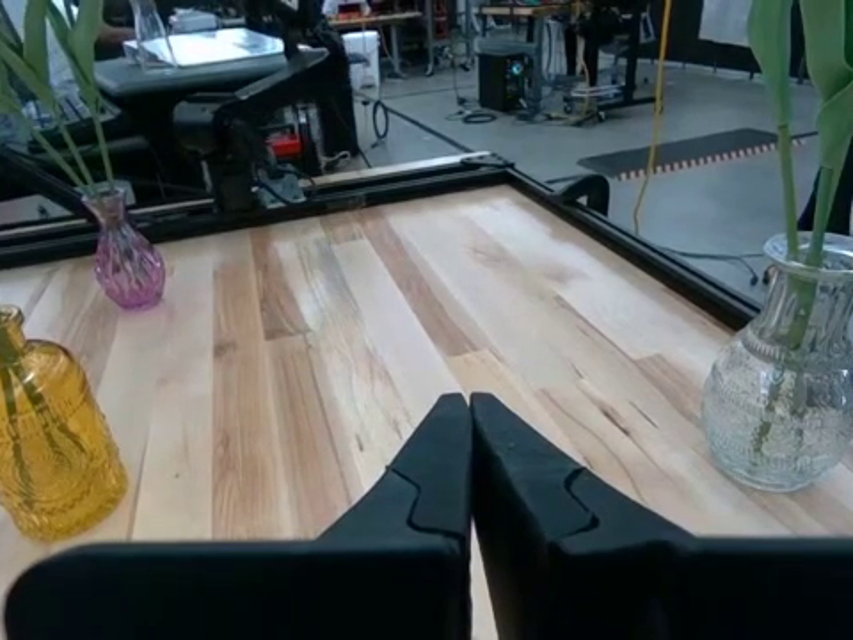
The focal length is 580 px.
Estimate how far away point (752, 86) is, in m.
5.357
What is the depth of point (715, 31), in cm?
600.9
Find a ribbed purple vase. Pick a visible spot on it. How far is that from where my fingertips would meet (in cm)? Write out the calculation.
Where the fingertips would meet: pixel (469, 423), depth ≈ 10.9 cm
Ribbed purple vase: pixel (130, 264), depth ≈ 54.0 cm
Ahead = object depth - fingertip depth = 54.0 - 10.9 = 43.1 cm
Right of the fingertips ≈ -27.6 cm
Down from the fingertips ≈ -7.6 cm
Straight-line distance = √(ahead² + right² + down²) = √(43.1² + (-27.6)² + (-7.6)²) = 51.7 cm
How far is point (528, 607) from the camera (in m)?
0.069
